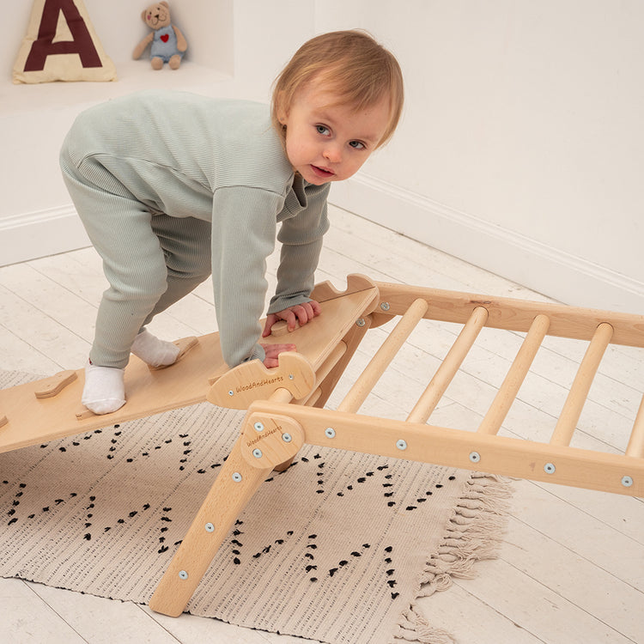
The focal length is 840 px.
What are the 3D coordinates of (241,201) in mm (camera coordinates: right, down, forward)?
(-112, -169, 1181)

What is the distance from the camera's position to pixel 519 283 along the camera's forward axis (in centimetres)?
233

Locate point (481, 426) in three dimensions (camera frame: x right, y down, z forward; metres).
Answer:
(0.22, 0.14, 1.17)

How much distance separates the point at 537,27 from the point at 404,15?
0.45 m

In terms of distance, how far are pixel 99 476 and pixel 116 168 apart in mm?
583

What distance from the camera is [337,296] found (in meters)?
1.51

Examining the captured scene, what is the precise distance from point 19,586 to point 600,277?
4.99 ft

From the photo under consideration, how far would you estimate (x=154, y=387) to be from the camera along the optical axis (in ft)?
4.53

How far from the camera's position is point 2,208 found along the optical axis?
89.8 inches

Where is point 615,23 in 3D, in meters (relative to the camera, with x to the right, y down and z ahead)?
(0.67, -0.68, 1.93)

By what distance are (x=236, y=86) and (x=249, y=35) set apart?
0.15 m

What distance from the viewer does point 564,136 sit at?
2.10 meters

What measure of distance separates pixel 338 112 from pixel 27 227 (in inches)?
57.0

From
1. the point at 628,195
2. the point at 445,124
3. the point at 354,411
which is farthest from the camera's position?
the point at 445,124

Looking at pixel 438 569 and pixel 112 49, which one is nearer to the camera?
pixel 438 569

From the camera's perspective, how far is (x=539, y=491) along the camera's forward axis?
1534 mm

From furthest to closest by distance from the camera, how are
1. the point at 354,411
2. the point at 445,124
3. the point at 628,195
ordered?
the point at 445,124 > the point at 628,195 > the point at 354,411

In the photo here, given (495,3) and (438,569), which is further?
(495,3)

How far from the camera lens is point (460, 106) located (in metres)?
2.33

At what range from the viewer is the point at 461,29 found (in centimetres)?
225

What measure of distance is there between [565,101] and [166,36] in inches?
50.2

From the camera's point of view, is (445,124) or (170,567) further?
(445,124)

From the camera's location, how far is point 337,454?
162 cm
